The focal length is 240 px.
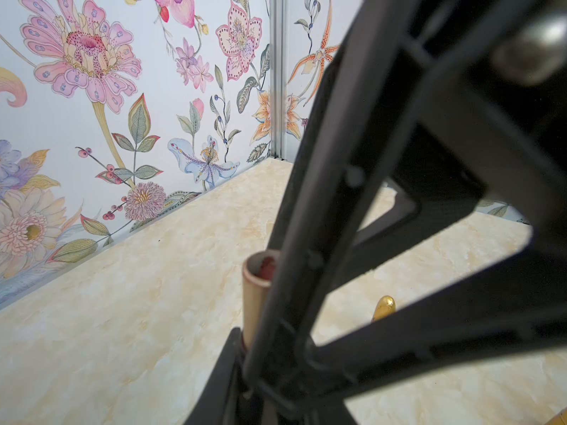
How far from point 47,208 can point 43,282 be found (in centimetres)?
12.0

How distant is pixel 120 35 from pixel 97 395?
0.480m

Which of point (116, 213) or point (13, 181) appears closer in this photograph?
point (13, 181)

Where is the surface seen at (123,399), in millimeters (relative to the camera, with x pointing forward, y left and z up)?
(244, 168, -183)

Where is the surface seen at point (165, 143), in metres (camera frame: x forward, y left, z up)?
(0.498, 0.255, 0.139)

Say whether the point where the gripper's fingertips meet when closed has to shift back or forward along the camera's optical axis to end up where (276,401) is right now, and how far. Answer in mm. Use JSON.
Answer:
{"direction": "back", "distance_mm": 37}

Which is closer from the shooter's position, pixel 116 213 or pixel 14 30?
pixel 14 30

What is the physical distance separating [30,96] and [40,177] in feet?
0.352

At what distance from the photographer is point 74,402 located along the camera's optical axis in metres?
0.239

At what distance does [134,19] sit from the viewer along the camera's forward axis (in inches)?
15.12

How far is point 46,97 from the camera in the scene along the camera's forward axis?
321 millimetres

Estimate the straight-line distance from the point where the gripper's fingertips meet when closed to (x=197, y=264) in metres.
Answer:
0.334

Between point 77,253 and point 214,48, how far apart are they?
1.603ft

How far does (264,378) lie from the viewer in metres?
0.061

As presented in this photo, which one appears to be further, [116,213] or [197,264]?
[116,213]

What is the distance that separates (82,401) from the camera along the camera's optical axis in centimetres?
24.0

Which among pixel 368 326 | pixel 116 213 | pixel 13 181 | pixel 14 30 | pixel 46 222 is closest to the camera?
pixel 368 326

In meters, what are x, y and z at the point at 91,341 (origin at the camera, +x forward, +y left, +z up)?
(0.290, 0.242, -0.152)

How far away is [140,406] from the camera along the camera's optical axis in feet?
0.788

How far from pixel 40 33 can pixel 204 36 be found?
288 millimetres

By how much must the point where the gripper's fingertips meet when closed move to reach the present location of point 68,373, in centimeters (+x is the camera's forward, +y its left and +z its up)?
(16.4, 23.8, -12.3)

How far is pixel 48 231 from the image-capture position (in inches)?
14.55

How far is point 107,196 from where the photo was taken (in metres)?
0.429

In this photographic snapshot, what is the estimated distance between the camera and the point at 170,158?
51.6 centimetres

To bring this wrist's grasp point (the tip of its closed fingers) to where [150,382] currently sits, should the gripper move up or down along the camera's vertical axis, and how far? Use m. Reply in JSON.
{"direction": "down", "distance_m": 0.126}

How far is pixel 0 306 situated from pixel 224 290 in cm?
34.1

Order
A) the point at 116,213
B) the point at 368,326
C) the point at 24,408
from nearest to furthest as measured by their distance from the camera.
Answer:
the point at 368,326
the point at 24,408
the point at 116,213
